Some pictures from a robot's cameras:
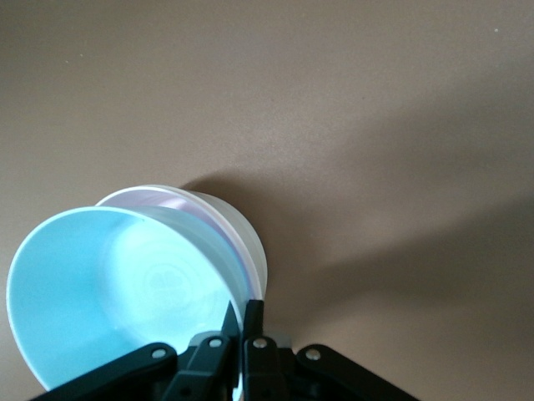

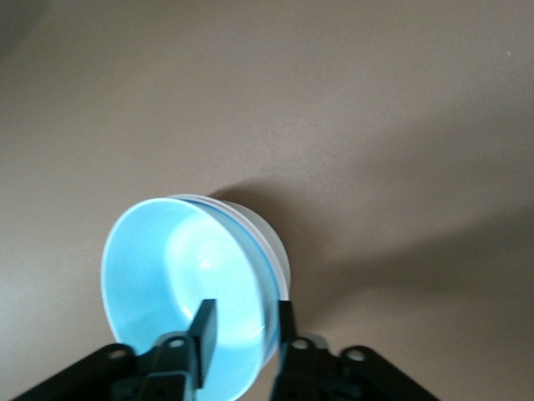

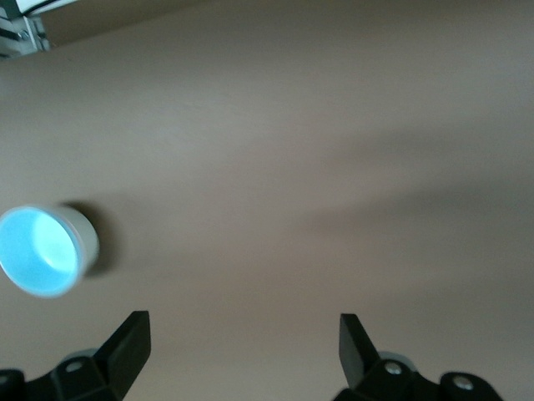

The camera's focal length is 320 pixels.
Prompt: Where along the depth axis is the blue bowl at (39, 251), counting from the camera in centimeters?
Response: 45.2 cm.

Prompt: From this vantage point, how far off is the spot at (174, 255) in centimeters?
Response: 44.8 cm.

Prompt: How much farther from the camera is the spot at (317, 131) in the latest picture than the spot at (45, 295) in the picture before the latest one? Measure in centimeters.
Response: 8.2 cm.

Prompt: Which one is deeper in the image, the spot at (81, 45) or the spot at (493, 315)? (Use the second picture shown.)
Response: The spot at (81, 45).

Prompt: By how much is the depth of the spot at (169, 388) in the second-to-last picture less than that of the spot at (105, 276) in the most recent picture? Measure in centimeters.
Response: 38.1 cm.

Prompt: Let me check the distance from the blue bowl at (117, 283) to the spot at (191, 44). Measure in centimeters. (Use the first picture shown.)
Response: 15.5 cm.

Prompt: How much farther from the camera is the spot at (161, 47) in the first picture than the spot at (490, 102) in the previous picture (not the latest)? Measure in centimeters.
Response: 3.8 cm.

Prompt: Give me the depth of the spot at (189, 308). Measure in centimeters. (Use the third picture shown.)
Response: 46.2 cm.

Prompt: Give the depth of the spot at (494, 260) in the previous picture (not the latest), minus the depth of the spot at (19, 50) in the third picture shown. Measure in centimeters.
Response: -23.6 cm.

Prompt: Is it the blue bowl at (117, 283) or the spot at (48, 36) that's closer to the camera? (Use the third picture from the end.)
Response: The blue bowl at (117, 283).

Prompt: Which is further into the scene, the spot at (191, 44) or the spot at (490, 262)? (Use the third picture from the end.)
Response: The spot at (191, 44).

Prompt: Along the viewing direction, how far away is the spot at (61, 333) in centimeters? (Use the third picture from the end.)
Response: 16.8 cm.

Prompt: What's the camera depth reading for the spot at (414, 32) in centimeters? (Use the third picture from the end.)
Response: 16.7 cm.

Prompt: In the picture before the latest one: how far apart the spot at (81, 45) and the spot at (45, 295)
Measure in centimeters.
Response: 23.0 cm.

